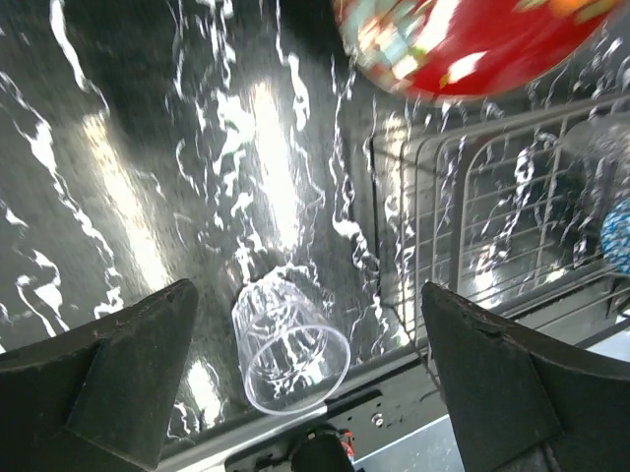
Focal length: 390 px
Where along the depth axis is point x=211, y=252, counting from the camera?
0.32 metres
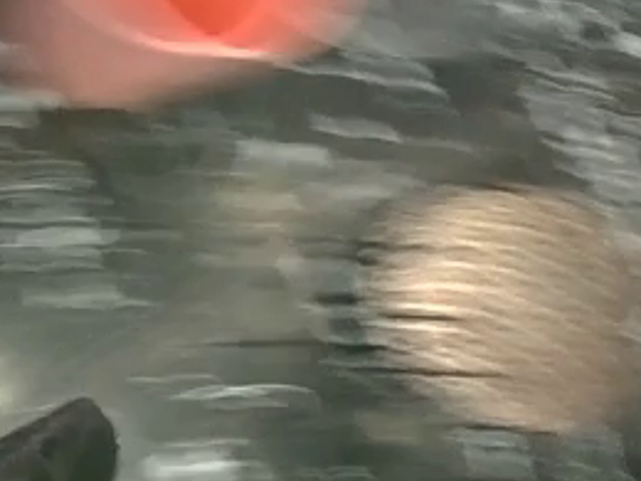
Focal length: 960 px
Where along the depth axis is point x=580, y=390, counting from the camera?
0.52 metres
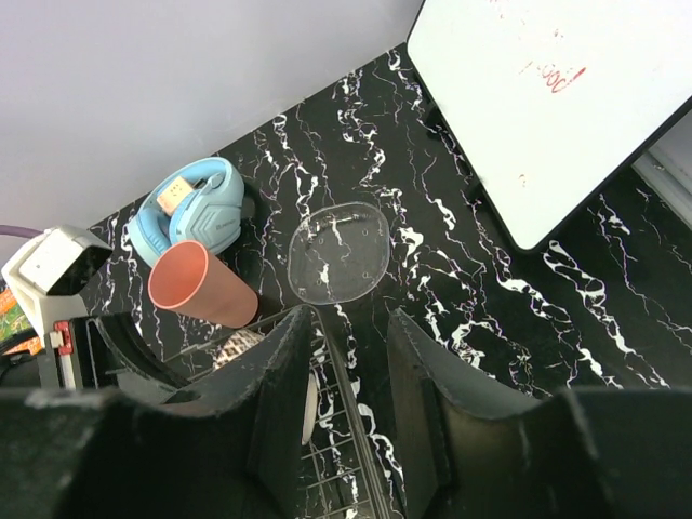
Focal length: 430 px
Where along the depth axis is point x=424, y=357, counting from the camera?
0.10 metres
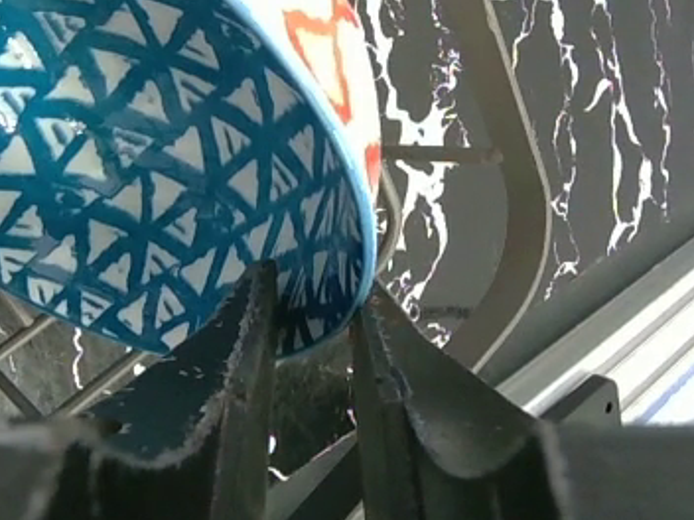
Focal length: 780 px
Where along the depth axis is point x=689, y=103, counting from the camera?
0.42 metres
